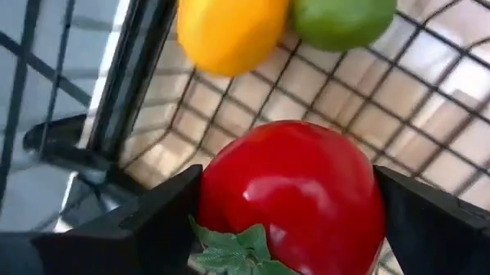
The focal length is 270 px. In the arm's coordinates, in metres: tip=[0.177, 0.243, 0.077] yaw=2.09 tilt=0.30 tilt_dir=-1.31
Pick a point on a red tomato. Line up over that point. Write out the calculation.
Red tomato: at (288, 180)
Spot straight below the gripper: (289, 176)
Error right in the picture ≈ 0.005 m
Error up in the picture ≈ 0.013 m
Picture right, in the arm's axes = (cos(yaw), sin(yaw)) = (cos(2.09), sin(2.09)) = (-0.496, 0.868)
Picture up, in the arm's axes = (-sin(yaw), cos(yaw)) = (-0.868, -0.496)
Move = error right * picture right + error up * picture up = 0.005 * (-0.496, 0.868) + 0.013 * (-0.868, -0.496) = (-0.014, -0.002) m
Goal = tip + move = (0.177, 0.243) + (-0.014, -0.002) = (0.163, 0.241) m
Distance to move = sqrt((-0.014)^2 + (-0.002)^2) = 0.014 m
Lined up before moving (within 0.02 m)? 0.014 < 0.02, so yes
